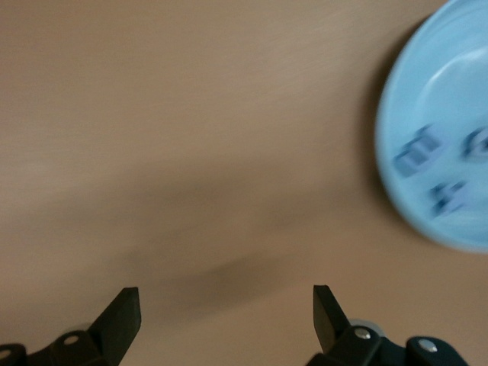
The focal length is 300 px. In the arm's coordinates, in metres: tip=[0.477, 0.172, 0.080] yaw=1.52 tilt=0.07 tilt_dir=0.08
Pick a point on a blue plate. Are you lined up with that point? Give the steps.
Blue plate: pixel (404, 91)
Going straight down, the gripper lands at: (230, 236)
Error right in the picture ≈ 0.137 m
Error up in the picture ≈ 0.115 m
Picture right, in the arm's axes = (cos(yaw), sin(yaw)) = (cos(1.52), sin(1.52)) = (0.051, 0.999)
Picture up, in the arm's axes = (-sin(yaw), cos(yaw)) = (-0.999, 0.051)
Move = error right × picture right + error up × picture up = 0.137 × (0.051, 0.999) + 0.115 × (-0.999, 0.051) = (-0.108, 0.143) m
Goal = tip + move = (0.477, 0.172) + (-0.108, 0.143) = (0.369, 0.315) m
Length of the move = √((-0.108)² + 0.143²) = 0.179 m
Lined up (within 0.02 m)? 0.179 ≥ 0.02, so no
